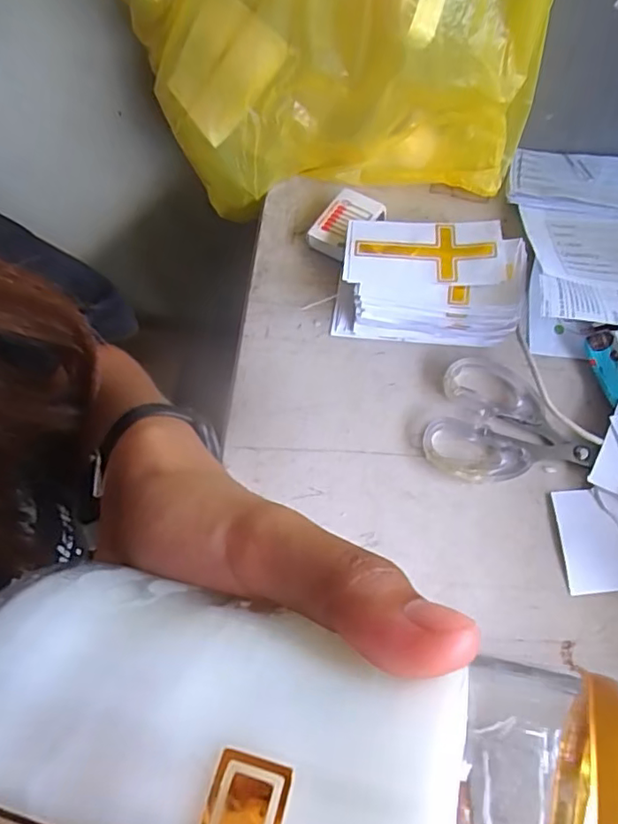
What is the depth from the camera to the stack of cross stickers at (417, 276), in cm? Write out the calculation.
Edge pixels: (340, 285), (525, 285)
Actual size across the view ≈ 12.7 cm
Size in pixels = 525 - 340 = 185 px
Focal length ≈ 570 px
Depth = focal length × actual size / size in pixels = 570 × 12.7 / 185 = 39.1 cm
